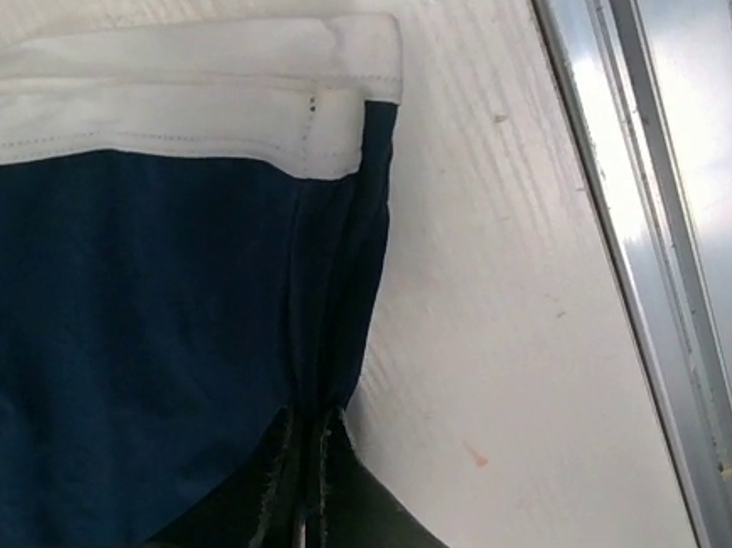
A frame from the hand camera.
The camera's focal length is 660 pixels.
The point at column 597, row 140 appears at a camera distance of 16.7 cm.
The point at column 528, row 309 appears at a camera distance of 18.7 cm.
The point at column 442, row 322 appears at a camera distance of 18.8 cm.
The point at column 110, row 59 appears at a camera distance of 14.7 cm.
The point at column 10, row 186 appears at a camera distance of 15.4 cm.
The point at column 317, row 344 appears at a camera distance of 14.7 cm.
